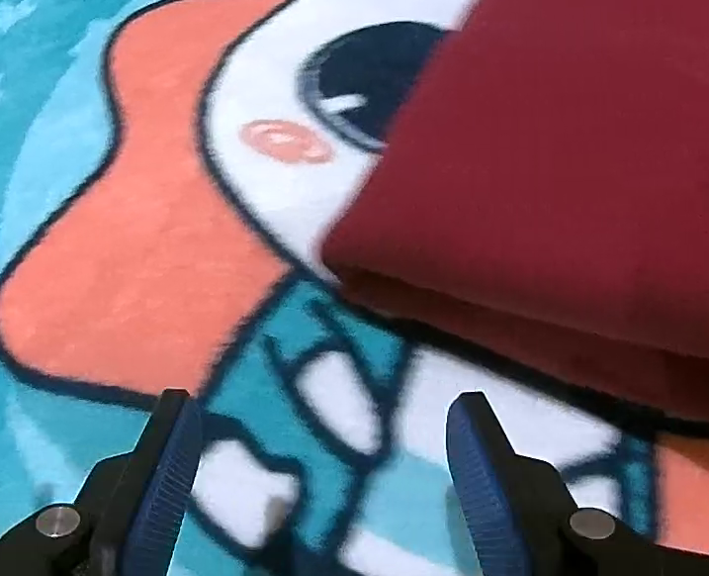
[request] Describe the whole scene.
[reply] A folded dark red cloth lies on a soft turquoise surface printed with a cartoon character that has orange hair and a large dark eye. The cloth covers part of the character's face. Two black and blue gripper fingers reach in from the bottom of the photo.
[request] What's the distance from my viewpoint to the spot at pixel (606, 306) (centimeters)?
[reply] 14.2
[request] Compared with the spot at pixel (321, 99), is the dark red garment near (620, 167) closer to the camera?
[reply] yes
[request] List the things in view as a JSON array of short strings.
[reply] ["folded dark red cloth", "blanket with a cartoon character", "two gripper fingers"]
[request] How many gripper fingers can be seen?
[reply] Two gripper fingers can be seen.
